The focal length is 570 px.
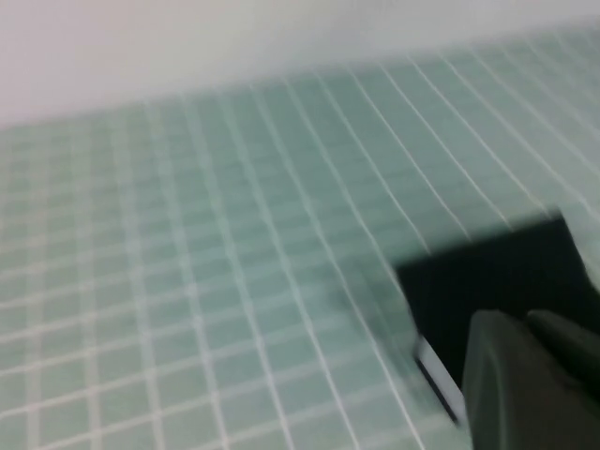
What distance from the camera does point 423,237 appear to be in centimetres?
58.6

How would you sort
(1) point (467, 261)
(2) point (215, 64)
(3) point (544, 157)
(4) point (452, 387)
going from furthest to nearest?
(2) point (215, 64) → (3) point (544, 157) → (1) point (467, 261) → (4) point (452, 387)

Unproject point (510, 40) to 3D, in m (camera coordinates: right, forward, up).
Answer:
(0.323, 0.870, 0.299)

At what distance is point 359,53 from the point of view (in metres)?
0.83

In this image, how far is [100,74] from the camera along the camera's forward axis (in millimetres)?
730

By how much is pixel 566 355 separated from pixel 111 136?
2.315 ft

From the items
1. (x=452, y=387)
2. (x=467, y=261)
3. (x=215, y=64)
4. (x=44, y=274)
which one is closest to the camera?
(x=452, y=387)

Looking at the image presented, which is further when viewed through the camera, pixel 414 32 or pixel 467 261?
pixel 414 32

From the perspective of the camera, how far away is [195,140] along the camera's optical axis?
0.71m

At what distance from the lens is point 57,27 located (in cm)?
67.3

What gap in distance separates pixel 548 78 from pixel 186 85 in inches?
19.72

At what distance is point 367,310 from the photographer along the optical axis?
1.713 ft

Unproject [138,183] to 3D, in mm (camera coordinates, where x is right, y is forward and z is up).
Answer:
(-182, 654, 63)

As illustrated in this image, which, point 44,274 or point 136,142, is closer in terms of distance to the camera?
point 44,274

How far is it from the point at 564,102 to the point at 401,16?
25.0cm

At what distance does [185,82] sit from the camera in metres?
0.77

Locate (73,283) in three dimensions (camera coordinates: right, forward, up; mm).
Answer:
(-215, 552, -44)

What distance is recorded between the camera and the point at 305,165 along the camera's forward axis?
2.204 feet

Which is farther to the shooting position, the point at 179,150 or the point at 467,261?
the point at 179,150

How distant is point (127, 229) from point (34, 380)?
0.18 meters

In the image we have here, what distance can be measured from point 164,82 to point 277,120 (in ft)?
0.54

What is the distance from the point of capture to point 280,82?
797 millimetres

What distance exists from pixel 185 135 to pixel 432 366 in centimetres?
42.5
